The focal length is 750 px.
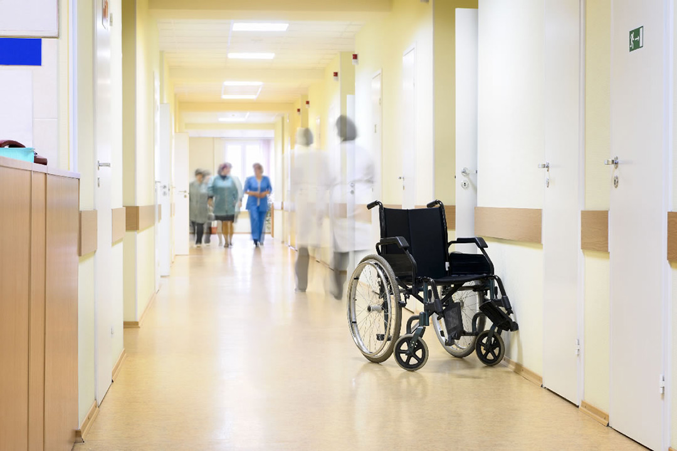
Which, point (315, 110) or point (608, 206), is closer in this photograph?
point (608, 206)

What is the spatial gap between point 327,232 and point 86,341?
7.92 meters

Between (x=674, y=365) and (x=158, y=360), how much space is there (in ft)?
10.1

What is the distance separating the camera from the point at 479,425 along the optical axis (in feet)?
11.2

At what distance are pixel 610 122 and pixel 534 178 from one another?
93 cm

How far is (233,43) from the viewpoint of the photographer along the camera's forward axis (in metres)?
10.2

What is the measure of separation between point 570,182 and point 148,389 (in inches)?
97.1

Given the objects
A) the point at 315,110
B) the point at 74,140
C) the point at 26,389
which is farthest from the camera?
the point at 315,110

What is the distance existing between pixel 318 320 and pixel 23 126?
367 cm

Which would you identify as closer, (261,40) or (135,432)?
(135,432)

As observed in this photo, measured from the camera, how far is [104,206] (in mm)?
3930

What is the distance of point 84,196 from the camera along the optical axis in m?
3.42

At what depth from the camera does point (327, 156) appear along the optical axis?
296 inches

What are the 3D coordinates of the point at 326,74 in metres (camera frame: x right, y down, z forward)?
(-0.20, -2.47, 12.20)

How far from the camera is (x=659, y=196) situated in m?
2.93

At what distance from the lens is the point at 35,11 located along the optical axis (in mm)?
3016

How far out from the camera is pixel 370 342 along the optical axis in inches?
203

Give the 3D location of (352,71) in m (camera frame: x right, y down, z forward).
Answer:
(0.20, -2.24, 10.81)

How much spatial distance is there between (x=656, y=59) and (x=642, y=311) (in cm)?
102

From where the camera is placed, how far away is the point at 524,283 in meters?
4.44

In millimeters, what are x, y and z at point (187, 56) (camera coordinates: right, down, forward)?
(-2267, -2541, 11219)

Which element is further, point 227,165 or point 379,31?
point 227,165

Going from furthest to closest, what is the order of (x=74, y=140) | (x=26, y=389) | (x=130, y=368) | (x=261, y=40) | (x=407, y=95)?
1. (x=261, y=40)
2. (x=407, y=95)
3. (x=130, y=368)
4. (x=74, y=140)
5. (x=26, y=389)
